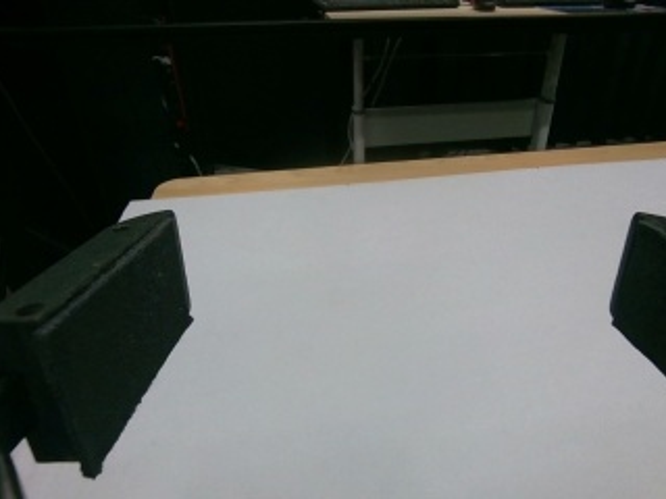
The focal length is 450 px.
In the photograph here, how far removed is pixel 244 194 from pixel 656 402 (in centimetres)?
36.9

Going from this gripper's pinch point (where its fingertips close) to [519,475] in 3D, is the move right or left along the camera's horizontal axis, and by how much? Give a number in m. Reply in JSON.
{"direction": "right", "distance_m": 0.060}

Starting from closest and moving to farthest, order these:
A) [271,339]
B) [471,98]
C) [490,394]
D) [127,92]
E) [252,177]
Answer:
[490,394] → [271,339] → [252,177] → [127,92] → [471,98]

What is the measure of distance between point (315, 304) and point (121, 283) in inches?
8.69

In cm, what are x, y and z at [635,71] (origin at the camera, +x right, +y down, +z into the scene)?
(146.2, -86.0, 206.2)

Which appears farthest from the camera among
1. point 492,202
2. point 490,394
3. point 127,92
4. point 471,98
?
point 471,98

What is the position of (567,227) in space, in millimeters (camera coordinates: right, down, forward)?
(195, -18, 363)

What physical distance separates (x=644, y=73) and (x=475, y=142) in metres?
0.92

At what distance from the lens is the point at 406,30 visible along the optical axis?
1.09 meters

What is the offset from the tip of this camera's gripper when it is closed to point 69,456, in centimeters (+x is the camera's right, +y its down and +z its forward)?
(-5.5, 2.7, -4.4)

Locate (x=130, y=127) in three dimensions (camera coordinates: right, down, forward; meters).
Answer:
(-0.610, -0.368, 1.409)

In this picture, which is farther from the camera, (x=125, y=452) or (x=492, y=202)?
(x=492, y=202)

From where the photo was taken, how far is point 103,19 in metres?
1.28

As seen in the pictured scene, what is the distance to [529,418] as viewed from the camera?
0.21m

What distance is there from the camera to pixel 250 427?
0.22 m

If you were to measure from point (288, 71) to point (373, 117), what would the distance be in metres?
0.41

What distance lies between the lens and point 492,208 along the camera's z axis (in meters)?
0.40

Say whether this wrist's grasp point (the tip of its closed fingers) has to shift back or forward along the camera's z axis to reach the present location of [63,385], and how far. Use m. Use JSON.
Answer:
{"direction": "back", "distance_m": 0.047}

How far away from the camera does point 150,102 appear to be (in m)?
1.39

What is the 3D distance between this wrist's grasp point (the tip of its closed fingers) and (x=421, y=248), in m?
0.24

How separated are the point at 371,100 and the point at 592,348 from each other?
75.69 inches

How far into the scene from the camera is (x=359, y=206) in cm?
41.4

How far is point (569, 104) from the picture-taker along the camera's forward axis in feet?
7.03

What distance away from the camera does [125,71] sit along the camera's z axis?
133.1 cm

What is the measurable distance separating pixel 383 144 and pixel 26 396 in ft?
6.20

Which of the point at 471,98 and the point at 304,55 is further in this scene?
the point at 471,98

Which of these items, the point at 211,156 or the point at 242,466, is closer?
the point at 242,466
